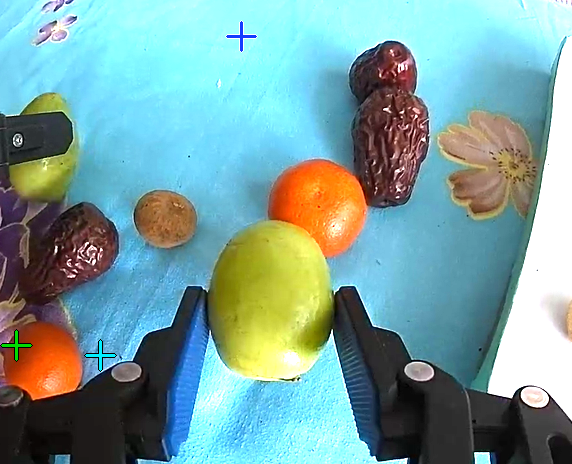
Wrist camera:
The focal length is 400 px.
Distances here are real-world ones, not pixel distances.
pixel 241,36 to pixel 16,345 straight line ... 219mm
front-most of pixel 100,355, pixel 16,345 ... pixel 16,345
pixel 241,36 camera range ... 234mm
